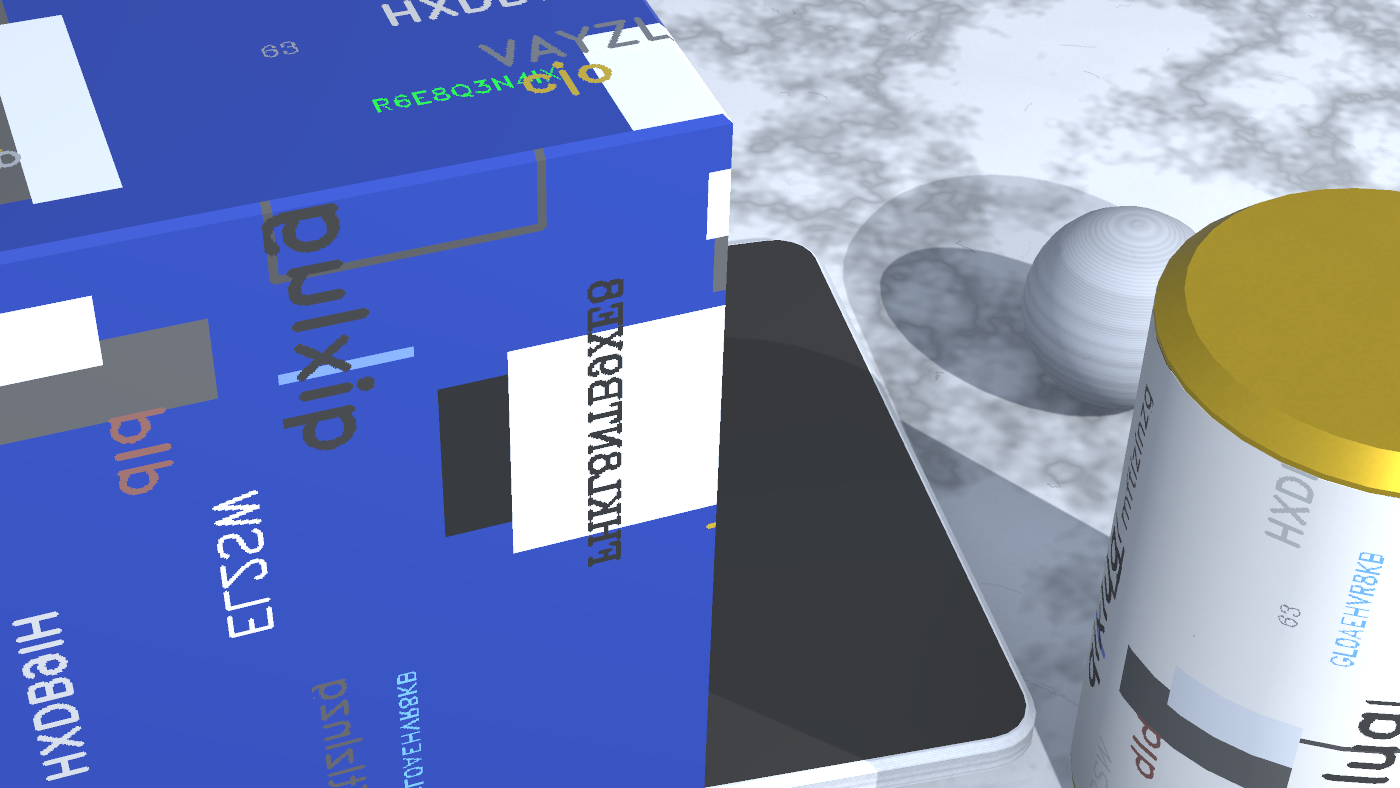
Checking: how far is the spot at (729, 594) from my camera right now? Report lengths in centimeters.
46.1 centimeters
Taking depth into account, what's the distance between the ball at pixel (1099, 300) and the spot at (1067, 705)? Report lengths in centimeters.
8.7 centimeters
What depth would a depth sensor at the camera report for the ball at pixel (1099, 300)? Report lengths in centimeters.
49.1 centimeters
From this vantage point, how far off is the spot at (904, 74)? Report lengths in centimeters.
61.9 centimeters
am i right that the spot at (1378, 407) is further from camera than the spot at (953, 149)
no
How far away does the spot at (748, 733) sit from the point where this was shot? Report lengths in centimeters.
43.4 centimeters
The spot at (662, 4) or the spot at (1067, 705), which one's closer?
the spot at (1067, 705)
